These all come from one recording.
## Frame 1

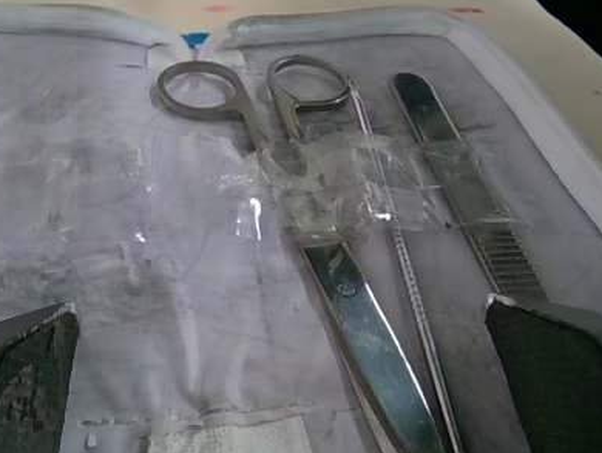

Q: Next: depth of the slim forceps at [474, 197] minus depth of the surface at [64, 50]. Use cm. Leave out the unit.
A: -3.5
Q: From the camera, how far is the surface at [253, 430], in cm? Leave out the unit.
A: 9.0
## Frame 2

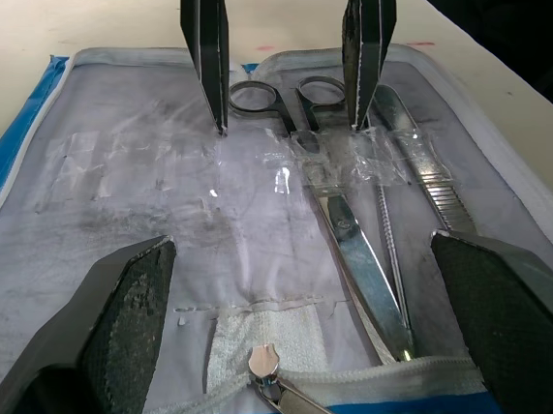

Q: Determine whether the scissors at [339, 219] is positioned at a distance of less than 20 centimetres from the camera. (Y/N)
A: Y
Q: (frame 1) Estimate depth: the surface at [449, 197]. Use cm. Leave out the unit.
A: 13.6
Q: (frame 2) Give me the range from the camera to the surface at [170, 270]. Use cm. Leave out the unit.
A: 9.6
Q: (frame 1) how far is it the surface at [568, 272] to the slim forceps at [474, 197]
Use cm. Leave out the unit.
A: 2.5
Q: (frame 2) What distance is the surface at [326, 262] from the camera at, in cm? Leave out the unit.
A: 10.1
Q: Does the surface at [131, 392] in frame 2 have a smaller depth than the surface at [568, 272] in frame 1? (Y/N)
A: Y
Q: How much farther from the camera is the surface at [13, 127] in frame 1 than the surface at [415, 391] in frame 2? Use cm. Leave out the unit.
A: 6.0
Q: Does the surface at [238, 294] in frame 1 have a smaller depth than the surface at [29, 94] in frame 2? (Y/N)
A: Y
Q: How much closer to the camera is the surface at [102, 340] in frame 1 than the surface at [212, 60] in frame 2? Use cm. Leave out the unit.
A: 3.5
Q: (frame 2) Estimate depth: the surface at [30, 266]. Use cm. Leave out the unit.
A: 9.5
